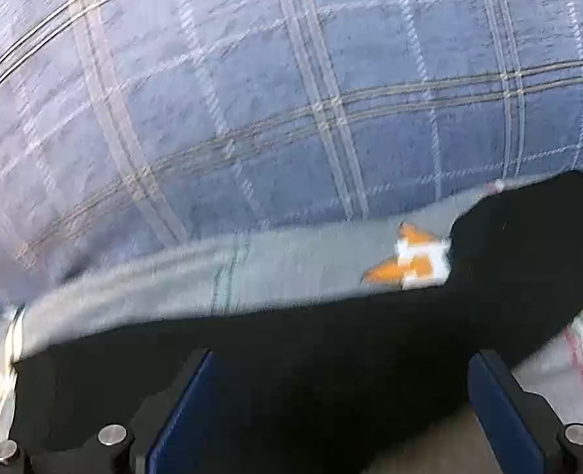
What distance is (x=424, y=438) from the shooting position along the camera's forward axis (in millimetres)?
180

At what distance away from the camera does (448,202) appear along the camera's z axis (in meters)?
0.324

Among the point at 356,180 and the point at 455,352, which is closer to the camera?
the point at 455,352

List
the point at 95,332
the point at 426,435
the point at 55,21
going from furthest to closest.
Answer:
the point at 95,332, the point at 55,21, the point at 426,435

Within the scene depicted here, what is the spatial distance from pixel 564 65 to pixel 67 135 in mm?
406

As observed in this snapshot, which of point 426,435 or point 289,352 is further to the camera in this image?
point 289,352

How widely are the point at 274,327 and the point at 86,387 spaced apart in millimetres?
151

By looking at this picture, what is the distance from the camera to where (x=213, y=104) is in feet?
0.882

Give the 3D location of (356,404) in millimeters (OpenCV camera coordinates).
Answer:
(33, 90, 199)

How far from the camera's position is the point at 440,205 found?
325mm

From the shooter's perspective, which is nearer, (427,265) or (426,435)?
(426,435)

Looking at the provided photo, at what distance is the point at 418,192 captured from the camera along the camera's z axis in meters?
0.319

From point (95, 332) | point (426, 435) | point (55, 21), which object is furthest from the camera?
point (95, 332)

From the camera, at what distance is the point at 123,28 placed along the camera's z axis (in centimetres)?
23.8

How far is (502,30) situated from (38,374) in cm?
46.2

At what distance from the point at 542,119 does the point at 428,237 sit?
0.149 meters

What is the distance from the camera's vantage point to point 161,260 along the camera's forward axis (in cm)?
32.6

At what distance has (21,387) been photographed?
0.877ft

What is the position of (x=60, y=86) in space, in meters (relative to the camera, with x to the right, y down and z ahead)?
(-0.178, -0.112, 0.251)

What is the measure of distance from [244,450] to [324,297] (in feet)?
0.393

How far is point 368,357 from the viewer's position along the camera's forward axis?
21.5 centimetres

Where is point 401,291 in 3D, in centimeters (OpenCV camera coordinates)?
(6.8, 3.4, 24.1)

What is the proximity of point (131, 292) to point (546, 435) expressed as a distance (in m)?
0.311
